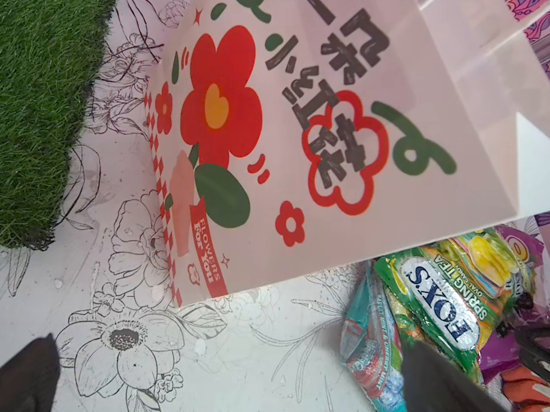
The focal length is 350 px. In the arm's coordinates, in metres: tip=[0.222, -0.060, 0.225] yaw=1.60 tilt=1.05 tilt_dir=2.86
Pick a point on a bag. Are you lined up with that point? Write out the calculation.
Bag: pixel (350, 137)
Where the gripper would land if it went straight down: (94, 365)
Offset right in the picture ~ 0.055 m
Offset up in the picture ~ 0.080 m
Picture right, in the arm's axes = (cos(yaw), sin(yaw)) = (cos(1.60), sin(1.60)) = (-0.029, 1.000)
Picture up, in the arm's axes = (-sin(yaw), cos(yaw)) = (-1.000, -0.029)
Move = offset right * picture right + offset up * picture up = 0.055 * (-0.029, 1.000) + 0.080 * (-1.000, -0.029) = (-0.082, 0.053) m
New position = tip + move = (0.222, -0.060) + (-0.082, 0.053) = (0.140, -0.007) m
Length of the move = sqrt((-0.082)**2 + 0.053**2) = 0.098 m
Lined up (within 0.02 m)? 0.098 >= 0.02, so no
